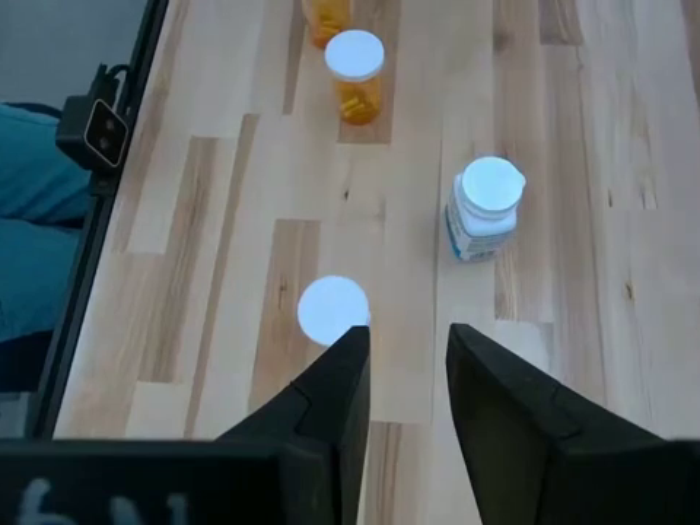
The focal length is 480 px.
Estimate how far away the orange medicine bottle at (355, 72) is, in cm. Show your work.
True size ~ 7.6 cm
Edges: (355, 29), (355, 124)
Apparent size = 124 - 29 = 95 px
Depth = focal length * true size / apparent size = 480 * 7.6 / 95 = 38.4 cm
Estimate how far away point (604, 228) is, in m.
0.378
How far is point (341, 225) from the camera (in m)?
0.389
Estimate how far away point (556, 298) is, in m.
0.362
